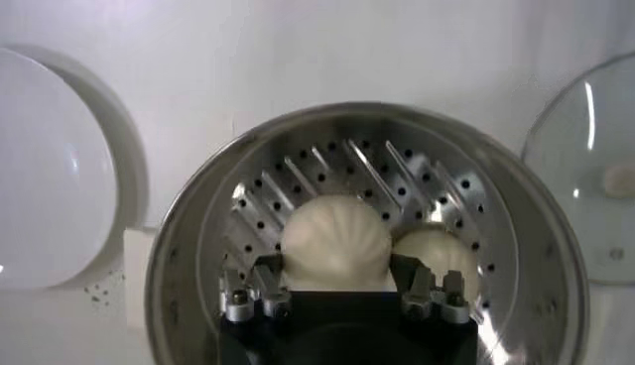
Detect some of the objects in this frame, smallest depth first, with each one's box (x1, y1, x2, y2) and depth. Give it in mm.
white block: [124, 229, 155, 329], 238 mm
metal steamer pot: [145, 103, 588, 365], 268 mm
white plate: [0, 49, 117, 288], 437 mm

